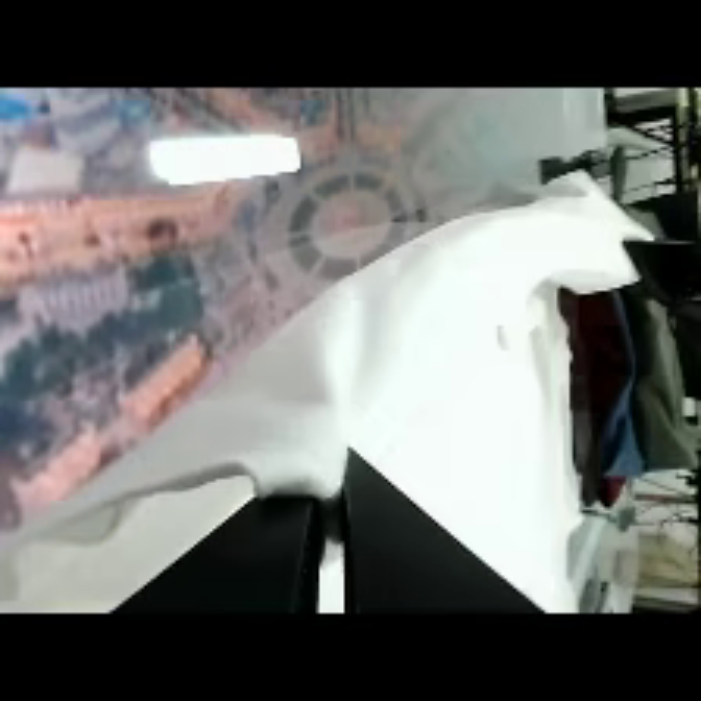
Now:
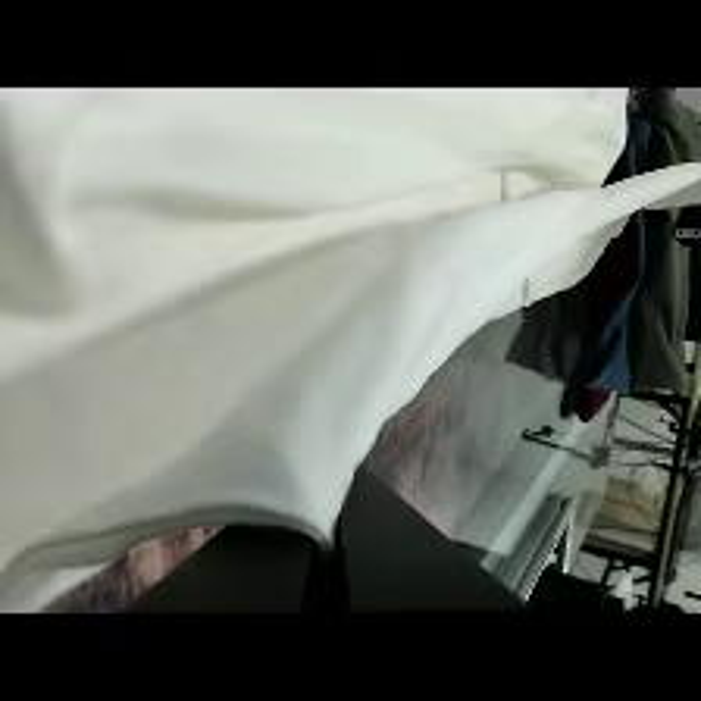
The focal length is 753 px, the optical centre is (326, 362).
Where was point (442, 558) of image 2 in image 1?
on the gripper
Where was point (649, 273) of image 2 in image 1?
[641, 365]
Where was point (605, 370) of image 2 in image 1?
[618, 458]
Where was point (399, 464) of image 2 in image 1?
hidden
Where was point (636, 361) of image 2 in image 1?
[645, 447]
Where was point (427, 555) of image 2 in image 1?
on the gripper
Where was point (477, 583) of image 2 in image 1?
on the gripper
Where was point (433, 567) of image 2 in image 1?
on the gripper
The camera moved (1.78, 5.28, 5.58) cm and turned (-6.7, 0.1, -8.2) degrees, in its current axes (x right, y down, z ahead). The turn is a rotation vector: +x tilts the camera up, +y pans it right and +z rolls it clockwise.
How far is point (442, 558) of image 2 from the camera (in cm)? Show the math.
In image 1: it moves with the camera, so can't triangulate
Depth by eye ≈ 11.6 cm
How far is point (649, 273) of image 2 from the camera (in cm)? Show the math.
In image 1: (641, 365)
Lens distortion: small
Without the rotation = (641, 365) rotated by (6.7, -0.1, 8.2) degrees = (643, 322)
Parallax in y = 322 - 273 = 49 px
Pixels from centre = 322 - 362 = -40 px
Depth = (focal length * move down - pixels from centre * move ahead) / parallax = (753 * 5.28 - (-40) * 5.58) / 49 = (3975.84 - (-223.2)) / 49 = 4199.04 / 49 = 85.7 cm
